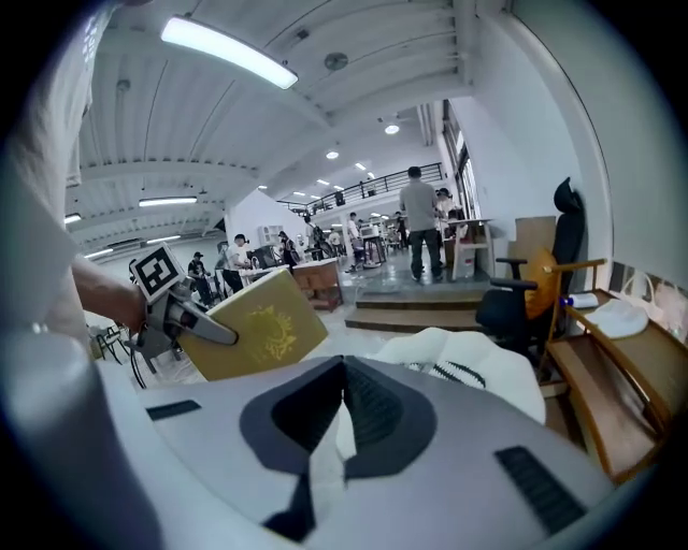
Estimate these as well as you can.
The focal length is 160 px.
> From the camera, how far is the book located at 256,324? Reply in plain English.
0.24 m.
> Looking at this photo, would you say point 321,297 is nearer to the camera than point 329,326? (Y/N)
N.
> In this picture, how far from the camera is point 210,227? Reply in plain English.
That's 4.47 m.
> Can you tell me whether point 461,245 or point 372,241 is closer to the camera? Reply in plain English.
Going with point 461,245.
